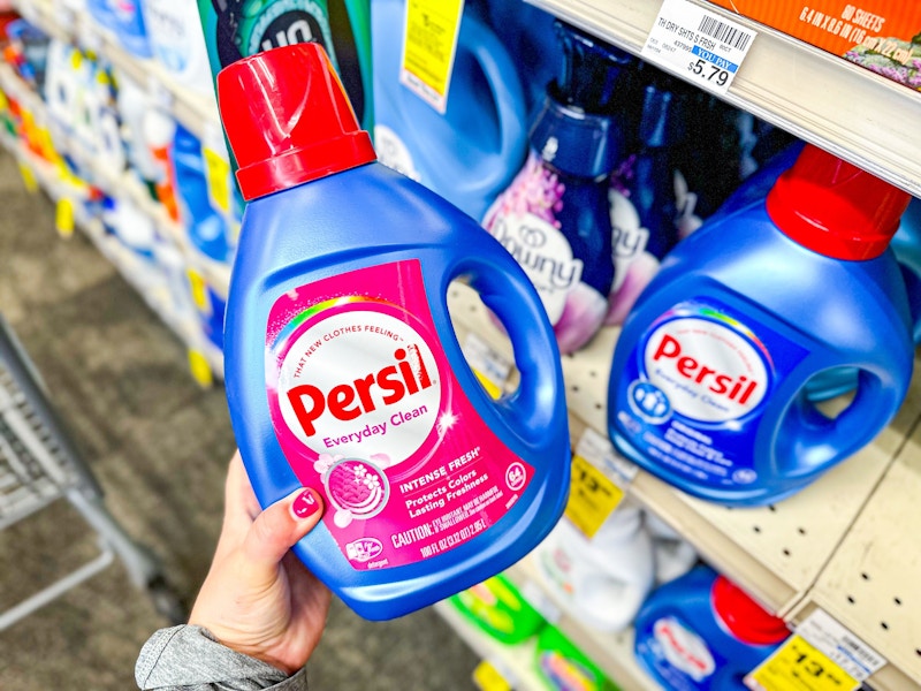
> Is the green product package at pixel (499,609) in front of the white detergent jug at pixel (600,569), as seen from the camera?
No.
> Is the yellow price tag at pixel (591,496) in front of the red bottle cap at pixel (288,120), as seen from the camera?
No.
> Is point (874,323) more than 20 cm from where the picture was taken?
Yes.
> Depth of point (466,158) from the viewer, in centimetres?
~68.6 cm.
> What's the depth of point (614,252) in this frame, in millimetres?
~647 mm.
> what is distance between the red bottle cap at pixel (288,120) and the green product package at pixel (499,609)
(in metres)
~0.640 m.
